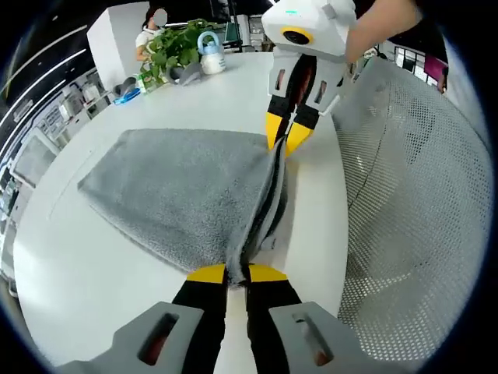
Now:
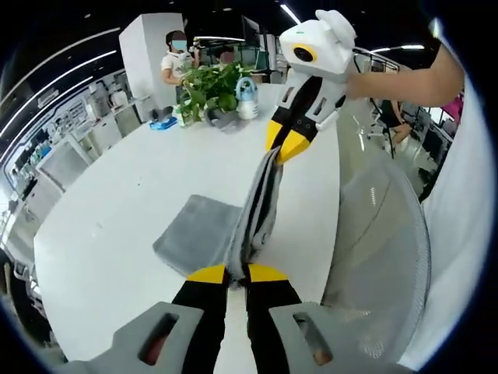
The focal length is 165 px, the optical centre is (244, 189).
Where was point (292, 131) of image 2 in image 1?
moved
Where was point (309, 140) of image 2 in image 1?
moved
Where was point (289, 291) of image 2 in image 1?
on the gripper
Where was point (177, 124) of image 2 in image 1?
[140, 93]
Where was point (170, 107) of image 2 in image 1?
[132, 78]
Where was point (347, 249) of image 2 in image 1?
[363, 176]
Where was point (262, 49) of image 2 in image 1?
[232, 22]
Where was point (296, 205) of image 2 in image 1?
hidden
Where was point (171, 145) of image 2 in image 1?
[130, 110]
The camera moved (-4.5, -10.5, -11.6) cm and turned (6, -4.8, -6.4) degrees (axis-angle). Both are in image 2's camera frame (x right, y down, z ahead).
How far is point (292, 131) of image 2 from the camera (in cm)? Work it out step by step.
Same point in image 1: it moved, so can't triangulate
Depth by eye ≈ 18.4 cm
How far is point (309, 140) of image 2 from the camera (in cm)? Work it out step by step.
Same point in image 1: it moved, so can't triangulate
Depth by eye ≈ 17.7 cm
